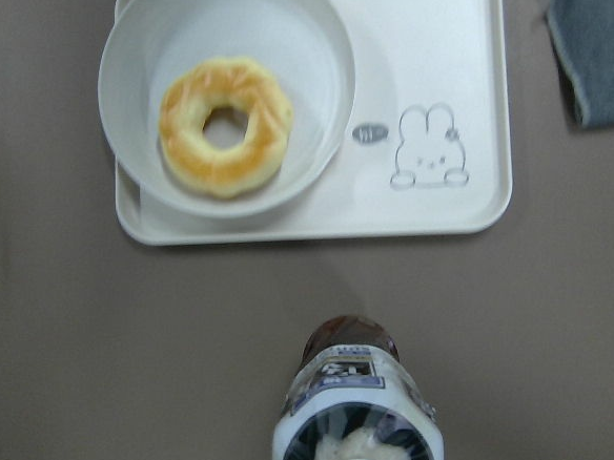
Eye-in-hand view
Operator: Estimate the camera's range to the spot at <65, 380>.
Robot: 0.396 meters.
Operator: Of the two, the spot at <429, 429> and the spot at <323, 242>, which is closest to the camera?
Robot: The spot at <429, 429>.
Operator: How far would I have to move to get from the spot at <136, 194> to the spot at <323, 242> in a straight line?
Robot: 0.157 meters.
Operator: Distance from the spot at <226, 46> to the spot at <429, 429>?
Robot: 0.323 meters.
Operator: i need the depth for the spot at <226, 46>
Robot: 0.392 meters.
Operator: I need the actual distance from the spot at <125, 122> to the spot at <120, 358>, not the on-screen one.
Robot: 0.188 meters.
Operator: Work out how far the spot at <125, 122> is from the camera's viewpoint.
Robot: 0.383 meters.
